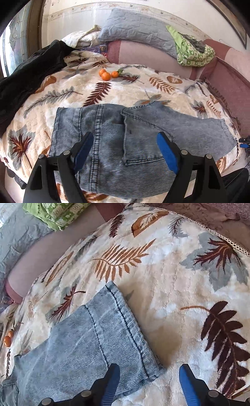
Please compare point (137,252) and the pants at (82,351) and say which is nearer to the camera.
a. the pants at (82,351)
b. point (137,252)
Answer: a
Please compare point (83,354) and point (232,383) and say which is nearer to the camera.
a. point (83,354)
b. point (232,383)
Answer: b
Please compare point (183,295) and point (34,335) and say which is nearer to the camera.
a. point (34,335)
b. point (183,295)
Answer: b
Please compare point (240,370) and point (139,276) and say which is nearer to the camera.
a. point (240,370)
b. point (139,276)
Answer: a
